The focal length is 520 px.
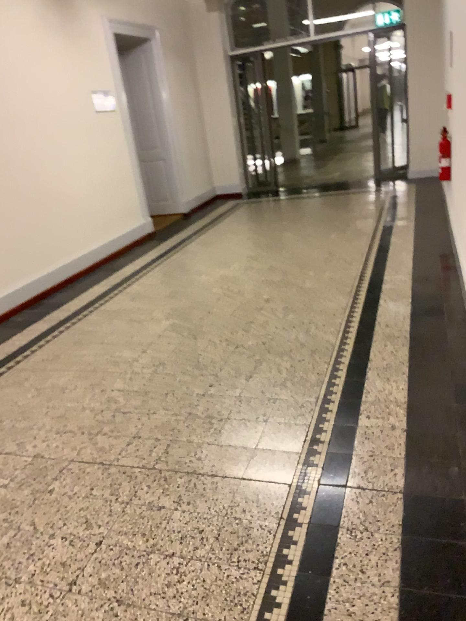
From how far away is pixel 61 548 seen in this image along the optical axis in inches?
72.6

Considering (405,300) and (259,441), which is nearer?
(259,441)

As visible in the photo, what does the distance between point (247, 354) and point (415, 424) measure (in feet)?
3.73

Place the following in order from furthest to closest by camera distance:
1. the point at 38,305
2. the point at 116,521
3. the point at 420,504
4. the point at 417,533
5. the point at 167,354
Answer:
the point at 38,305 > the point at 167,354 > the point at 116,521 > the point at 420,504 > the point at 417,533

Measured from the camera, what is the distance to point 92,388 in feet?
9.71

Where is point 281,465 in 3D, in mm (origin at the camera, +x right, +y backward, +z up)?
(200, -2102, -654)

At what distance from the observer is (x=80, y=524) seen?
194cm

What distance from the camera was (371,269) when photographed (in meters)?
4.20

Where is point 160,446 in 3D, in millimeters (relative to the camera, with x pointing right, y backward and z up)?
(-321, -2330, -639)

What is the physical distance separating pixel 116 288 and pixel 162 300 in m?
0.71

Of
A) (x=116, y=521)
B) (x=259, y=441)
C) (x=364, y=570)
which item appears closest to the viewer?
(x=364, y=570)

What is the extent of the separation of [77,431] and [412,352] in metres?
1.80

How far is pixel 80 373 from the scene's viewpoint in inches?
124

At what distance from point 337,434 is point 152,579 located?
3.27ft

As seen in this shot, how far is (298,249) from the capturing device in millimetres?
4980

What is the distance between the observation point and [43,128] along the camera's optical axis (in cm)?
480

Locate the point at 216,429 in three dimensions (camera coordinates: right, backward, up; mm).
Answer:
(-73, -2410, -582)

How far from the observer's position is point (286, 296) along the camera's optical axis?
3.92 metres

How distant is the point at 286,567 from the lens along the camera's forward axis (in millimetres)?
1620

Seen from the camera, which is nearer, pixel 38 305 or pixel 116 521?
pixel 116 521

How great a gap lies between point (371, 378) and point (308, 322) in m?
0.82

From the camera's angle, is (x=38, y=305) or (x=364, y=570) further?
(x=38, y=305)

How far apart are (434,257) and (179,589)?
136 inches
